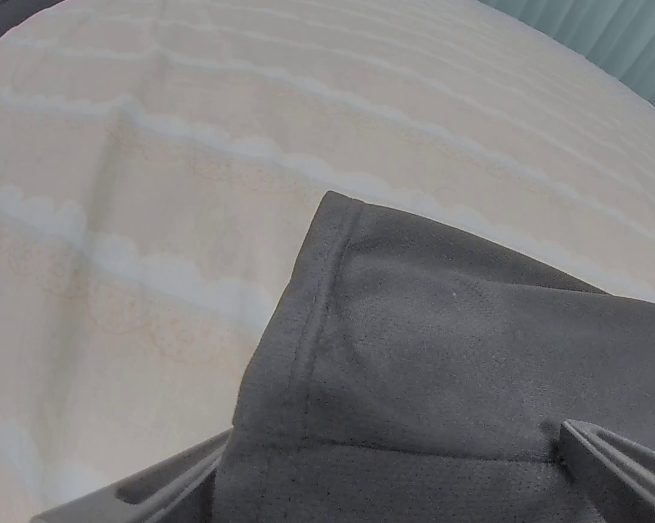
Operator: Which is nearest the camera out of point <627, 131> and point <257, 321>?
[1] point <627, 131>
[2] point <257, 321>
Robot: [2] point <257, 321>
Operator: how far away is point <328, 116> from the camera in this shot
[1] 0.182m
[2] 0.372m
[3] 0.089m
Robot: [1] 0.182m
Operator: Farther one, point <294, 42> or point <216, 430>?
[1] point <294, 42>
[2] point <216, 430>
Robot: [1] point <294, 42>
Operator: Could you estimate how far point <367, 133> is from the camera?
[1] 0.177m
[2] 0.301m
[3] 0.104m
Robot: [1] 0.177m
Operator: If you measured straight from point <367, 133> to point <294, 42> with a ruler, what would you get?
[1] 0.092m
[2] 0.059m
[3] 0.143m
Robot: [3] 0.143m
